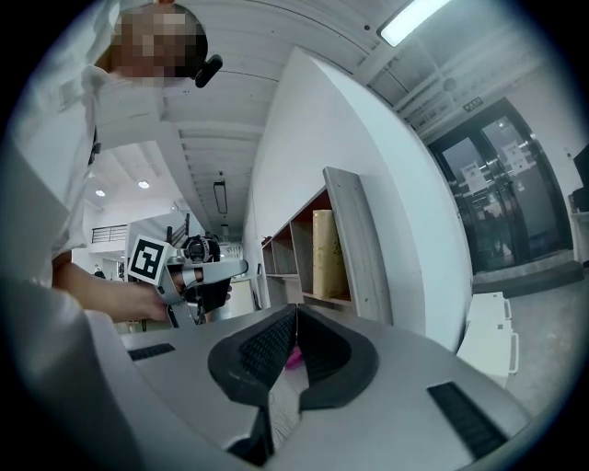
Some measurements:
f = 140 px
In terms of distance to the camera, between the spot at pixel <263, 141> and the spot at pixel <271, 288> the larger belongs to the spot at pixel <263, 141>.
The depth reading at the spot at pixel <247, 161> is 211.1 cm.
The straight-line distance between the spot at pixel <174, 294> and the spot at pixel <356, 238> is 35.6 cm.
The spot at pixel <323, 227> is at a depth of 31.0 cm.
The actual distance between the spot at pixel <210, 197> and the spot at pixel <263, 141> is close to 203.1 cm.
